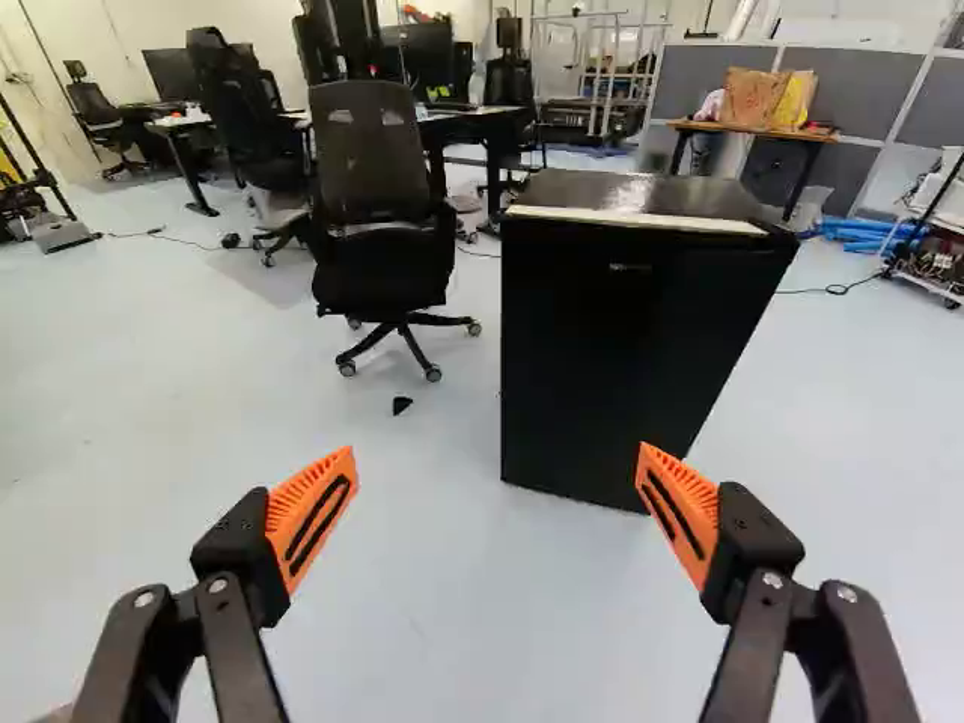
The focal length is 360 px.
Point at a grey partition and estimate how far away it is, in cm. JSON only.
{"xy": [871, 115], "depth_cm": 222.1}
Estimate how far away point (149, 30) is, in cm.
394.4
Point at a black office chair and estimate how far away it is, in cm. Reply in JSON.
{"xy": [378, 211], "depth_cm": 127.2}
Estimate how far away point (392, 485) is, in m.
1.10
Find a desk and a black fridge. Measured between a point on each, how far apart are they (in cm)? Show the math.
Desk: at (469, 130), depth ≈ 209.0 cm
Black fridge: at (625, 353), depth ≈ 70.7 cm
Offset across the image ≈ 146.4 cm
Depth offset = 209.0 - 70.7 = 138.3 cm
Straight-line distance = sqrt(offset across the image^2 + depth offset^2) = sqrt(146.4^2 + 138.3^2) = 201.4 cm
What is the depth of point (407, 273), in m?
1.20
